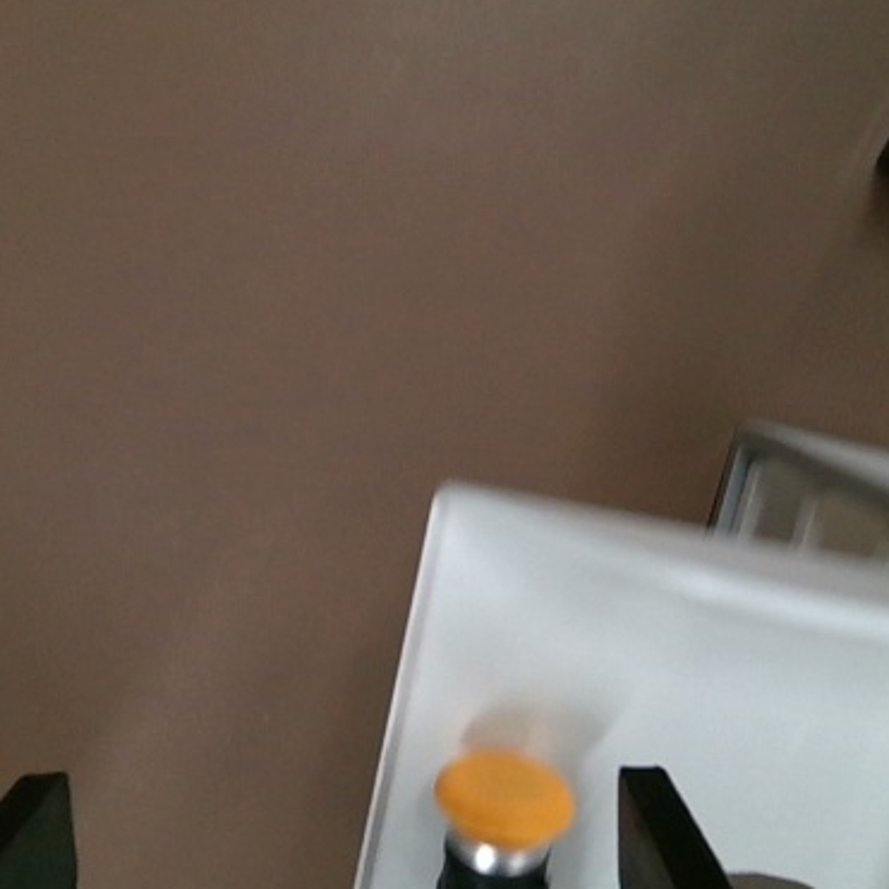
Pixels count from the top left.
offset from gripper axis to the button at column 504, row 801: 1.5 inches to the right, 1.9 inches down
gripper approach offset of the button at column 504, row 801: 3.5 inches
